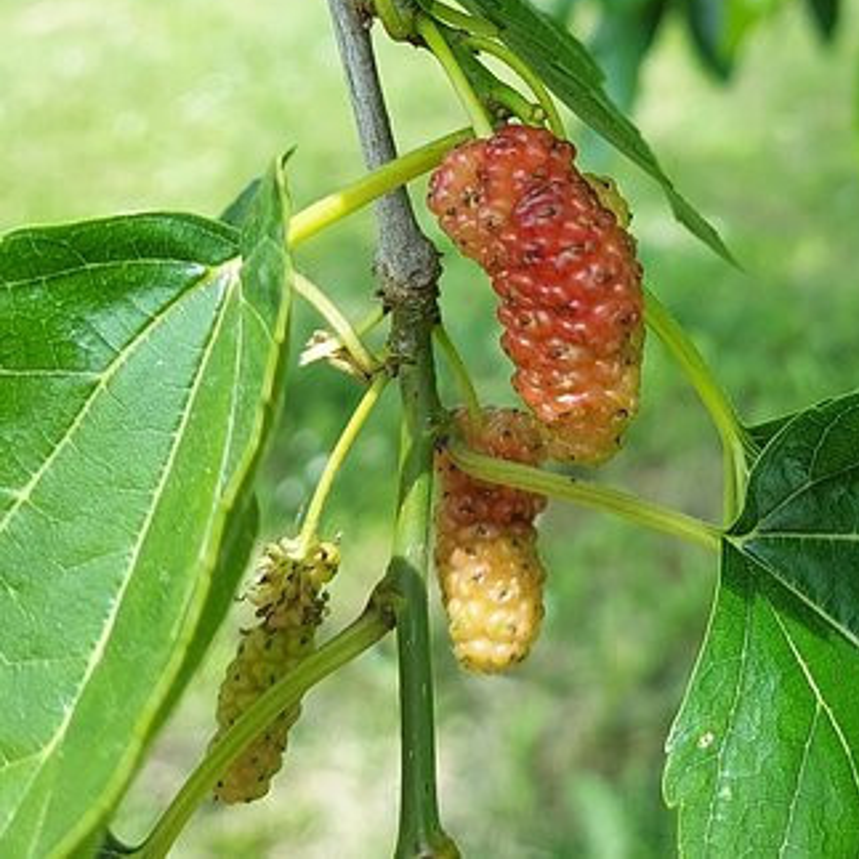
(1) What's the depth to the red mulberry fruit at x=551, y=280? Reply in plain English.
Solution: Estimated at 9.3 inches.
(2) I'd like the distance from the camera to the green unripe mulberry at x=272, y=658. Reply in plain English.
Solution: The green unripe mulberry at x=272, y=658 sits about 10.3 inches away.
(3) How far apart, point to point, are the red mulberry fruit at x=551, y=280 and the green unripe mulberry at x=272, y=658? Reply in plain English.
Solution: I'd say 1.9 inches.
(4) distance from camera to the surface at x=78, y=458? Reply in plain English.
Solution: About 9.2 inches from the camera.
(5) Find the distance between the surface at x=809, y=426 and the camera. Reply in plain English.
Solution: It's 10.1 inches away.
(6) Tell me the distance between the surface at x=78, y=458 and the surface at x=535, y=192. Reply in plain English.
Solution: Looks like 1.6 inches.
